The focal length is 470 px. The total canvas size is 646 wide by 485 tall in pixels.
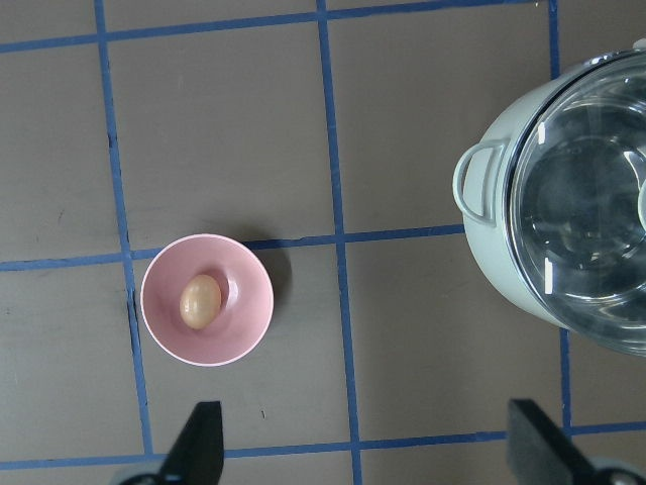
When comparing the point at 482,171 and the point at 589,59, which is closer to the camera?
the point at 482,171

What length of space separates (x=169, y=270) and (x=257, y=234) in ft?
0.331

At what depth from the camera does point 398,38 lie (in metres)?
0.497

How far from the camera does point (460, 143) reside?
0.504 meters

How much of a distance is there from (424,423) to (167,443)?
0.298 metres

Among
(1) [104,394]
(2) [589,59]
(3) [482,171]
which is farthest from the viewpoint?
(1) [104,394]

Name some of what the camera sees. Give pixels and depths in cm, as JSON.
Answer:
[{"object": "egg", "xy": [200, 301], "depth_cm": 49.0}]

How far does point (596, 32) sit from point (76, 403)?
0.708m

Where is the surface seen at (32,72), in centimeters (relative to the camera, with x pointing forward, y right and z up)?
(51.2, -32.5, 18.7)

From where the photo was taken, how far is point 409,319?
1.711 ft

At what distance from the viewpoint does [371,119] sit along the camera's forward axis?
0.505 metres

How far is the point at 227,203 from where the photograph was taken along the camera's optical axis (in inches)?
20.37

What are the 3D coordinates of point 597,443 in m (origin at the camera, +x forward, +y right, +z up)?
(0.526, 0.305, -0.228)

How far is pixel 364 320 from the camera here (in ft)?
1.716

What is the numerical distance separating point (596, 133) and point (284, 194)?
0.320m

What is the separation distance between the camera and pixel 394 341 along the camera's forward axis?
524 mm

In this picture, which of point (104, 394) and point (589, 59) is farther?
point (104, 394)

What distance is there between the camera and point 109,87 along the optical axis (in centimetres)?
51.1
